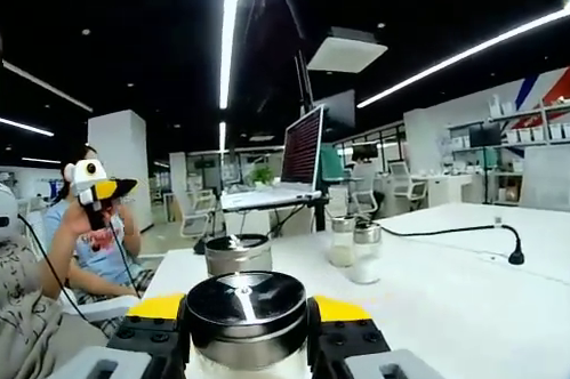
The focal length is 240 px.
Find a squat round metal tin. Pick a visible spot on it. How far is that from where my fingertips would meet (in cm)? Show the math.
Where the fingertips would meet: at (270, 286), depth ≈ 12.8 cm
Squat round metal tin: at (238, 253), depth ≈ 17.4 cm
Forward = object depth - fingertip depth = 17.4 - 12.8 = 4.6 cm
Right of the fingertips ≈ -2.0 cm
Down from the fingertips ≈ -0.7 cm
Distance = √(forward² + right² + down²) = √(4.6² + (-2.0)² + (-0.7)²) = 5.1 cm
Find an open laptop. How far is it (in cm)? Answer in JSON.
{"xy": [289, 170], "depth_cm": 84.7}
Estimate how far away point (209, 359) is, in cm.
8.0
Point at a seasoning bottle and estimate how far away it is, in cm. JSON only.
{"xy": [246, 373], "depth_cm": 7.4}
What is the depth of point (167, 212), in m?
5.250
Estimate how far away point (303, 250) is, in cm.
52.7
